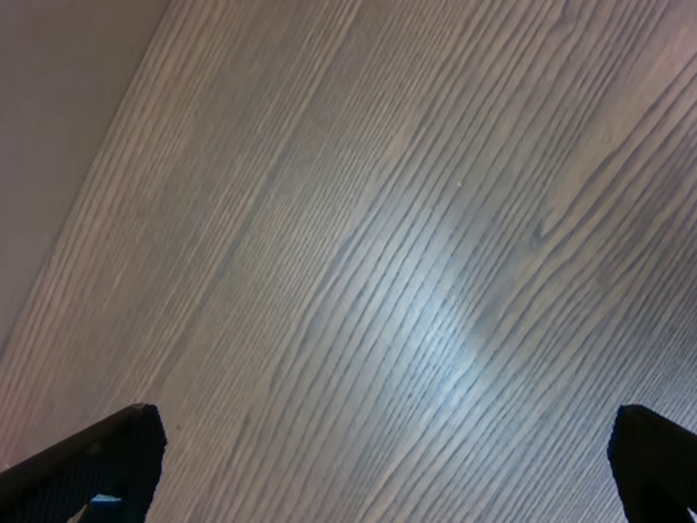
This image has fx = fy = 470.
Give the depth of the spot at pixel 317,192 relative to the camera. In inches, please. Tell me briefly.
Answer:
About 14.8 inches.
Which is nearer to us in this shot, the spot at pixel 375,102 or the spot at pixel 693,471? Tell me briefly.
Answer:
The spot at pixel 693,471 is closest.
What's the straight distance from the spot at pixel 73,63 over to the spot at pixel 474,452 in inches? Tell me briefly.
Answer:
I'd say 17.4 inches.
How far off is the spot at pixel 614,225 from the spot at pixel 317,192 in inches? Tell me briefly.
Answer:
Just about 8.6 inches.
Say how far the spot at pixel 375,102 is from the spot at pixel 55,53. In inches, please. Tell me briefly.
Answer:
Approximately 10.1 inches.
